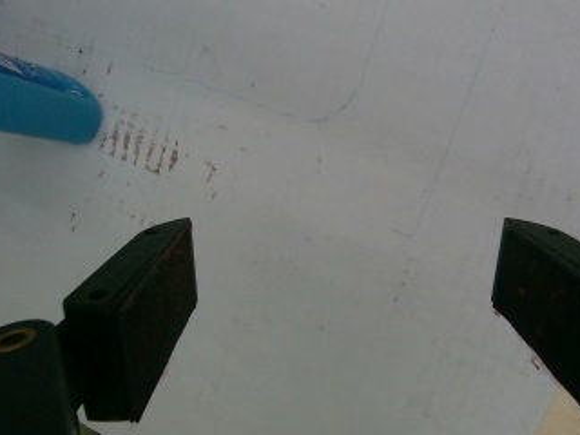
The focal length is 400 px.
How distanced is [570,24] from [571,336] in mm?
257

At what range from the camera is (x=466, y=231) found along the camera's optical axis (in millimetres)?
263

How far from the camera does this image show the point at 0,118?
279 millimetres

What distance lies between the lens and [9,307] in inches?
14.68

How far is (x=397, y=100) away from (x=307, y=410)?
9.37 inches

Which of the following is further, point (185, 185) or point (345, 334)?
point (185, 185)

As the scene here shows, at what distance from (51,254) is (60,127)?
0.380 feet

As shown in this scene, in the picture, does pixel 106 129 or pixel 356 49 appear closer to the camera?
pixel 356 49

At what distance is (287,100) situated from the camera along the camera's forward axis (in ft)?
0.97

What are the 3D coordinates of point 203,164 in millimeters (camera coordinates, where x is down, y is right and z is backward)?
(-42, -68, -316)

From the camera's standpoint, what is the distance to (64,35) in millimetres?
348

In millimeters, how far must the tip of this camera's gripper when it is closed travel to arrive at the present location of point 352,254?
177

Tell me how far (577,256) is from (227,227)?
25.8cm

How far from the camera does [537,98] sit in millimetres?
249

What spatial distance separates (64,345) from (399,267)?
23.8cm

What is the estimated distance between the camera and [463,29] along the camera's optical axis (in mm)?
260

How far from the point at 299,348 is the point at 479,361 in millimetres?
127

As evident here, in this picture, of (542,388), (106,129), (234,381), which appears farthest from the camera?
(106,129)

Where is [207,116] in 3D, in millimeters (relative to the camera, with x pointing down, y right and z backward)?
(-79, -64, -314)

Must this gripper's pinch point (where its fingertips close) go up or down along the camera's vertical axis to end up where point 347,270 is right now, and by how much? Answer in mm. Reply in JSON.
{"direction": "down", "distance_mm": 32}

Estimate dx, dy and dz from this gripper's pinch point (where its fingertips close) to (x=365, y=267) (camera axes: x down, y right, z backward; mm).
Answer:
(29, 41, -170)

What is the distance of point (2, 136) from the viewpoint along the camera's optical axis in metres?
0.37

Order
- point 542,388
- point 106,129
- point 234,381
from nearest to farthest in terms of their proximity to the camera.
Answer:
1. point 542,388
2. point 234,381
3. point 106,129

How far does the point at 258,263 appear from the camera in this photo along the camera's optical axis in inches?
11.99

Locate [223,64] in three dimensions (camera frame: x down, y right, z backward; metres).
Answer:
(-0.119, -0.051, -0.309)

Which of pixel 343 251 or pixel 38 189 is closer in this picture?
pixel 343 251

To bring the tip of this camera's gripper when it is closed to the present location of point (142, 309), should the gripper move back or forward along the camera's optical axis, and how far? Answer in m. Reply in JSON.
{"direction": "back", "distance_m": 0.039}
